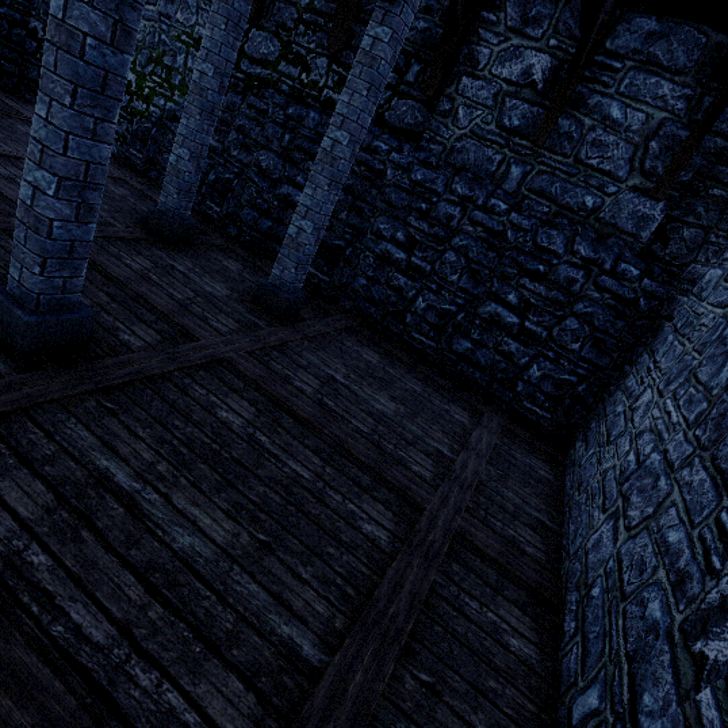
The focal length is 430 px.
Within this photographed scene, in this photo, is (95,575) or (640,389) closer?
(95,575)

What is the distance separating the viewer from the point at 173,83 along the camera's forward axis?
9650mm

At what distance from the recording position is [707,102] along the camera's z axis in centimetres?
569

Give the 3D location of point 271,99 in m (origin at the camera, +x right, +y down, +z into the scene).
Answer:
(-1.83, -5.29, 8.60)

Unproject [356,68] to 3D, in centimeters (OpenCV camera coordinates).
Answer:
(-8, -365, 525)

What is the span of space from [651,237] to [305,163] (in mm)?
6086

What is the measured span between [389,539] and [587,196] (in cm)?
597

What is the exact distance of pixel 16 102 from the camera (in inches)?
429

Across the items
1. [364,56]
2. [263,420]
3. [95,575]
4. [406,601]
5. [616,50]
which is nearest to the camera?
[95,575]

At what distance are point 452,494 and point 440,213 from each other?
4784 mm

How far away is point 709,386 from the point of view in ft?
11.6

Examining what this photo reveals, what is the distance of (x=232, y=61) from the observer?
631 centimetres

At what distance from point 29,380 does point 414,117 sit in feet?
23.1

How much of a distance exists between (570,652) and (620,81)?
7.22 metres

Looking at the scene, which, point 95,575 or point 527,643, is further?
point 527,643

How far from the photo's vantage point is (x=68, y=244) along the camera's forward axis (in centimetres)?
336

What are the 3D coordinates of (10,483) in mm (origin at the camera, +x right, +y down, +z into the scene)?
(-2061, 697, 2634)

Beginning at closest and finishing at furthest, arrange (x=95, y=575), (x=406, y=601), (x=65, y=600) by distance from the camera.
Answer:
(x=65, y=600)
(x=95, y=575)
(x=406, y=601)

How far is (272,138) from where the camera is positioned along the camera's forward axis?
8.40m

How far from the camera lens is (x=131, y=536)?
2.67m

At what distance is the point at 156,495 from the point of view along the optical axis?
2.98 m

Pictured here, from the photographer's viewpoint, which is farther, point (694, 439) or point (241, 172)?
point (241, 172)

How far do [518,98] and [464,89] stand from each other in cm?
91
